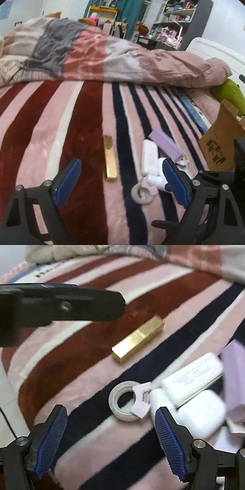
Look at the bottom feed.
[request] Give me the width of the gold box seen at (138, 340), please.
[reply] roughly 24 mm
